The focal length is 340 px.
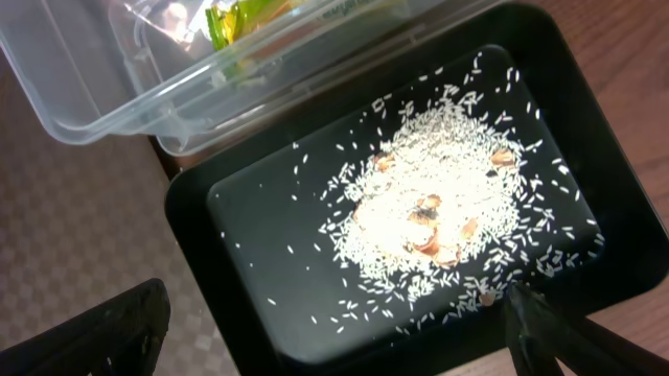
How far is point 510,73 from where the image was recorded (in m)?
0.231

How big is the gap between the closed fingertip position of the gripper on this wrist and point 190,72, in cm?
12.5

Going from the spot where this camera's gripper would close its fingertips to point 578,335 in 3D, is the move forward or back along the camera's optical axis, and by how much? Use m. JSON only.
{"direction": "back", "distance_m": 0.028}

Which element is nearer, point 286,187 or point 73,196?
point 286,187

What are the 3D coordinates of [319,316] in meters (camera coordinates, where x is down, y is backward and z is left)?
(0.098, -0.254, 0.009)

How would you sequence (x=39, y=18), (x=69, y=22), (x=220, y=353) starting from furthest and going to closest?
(x=220, y=353), (x=69, y=22), (x=39, y=18)

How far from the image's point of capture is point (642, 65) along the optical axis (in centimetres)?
22.3

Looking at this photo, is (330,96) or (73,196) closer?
(330,96)

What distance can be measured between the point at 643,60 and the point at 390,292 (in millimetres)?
231

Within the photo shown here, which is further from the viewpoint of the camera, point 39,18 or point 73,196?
point 73,196

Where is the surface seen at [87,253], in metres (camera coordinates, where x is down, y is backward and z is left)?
(0.057, -0.285, 0.207)

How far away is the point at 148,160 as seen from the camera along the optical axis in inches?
10.84

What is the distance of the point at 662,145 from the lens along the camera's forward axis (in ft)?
0.729

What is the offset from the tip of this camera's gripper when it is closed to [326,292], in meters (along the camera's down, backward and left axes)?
(0.044, -0.158, 0.003)

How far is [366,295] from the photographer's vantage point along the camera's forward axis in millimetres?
248

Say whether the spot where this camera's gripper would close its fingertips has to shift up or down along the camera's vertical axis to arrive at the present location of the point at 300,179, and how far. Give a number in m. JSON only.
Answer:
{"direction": "up", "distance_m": 0.040}

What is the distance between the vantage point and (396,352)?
0.796 feet

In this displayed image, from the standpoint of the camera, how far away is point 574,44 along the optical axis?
228mm

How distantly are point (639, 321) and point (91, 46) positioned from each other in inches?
16.47

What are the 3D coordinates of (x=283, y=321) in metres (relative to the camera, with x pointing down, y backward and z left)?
(0.103, -0.258, 0.036)

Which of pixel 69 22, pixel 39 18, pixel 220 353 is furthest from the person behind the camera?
pixel 220 353

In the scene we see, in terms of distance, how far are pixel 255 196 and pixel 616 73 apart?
0.264 metres

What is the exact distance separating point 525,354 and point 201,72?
162 mm

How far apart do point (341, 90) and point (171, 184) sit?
0.435 feet

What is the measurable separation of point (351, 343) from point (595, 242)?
0.598 ft

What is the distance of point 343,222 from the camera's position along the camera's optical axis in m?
0.249

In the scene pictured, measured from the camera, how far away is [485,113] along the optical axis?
233 mm
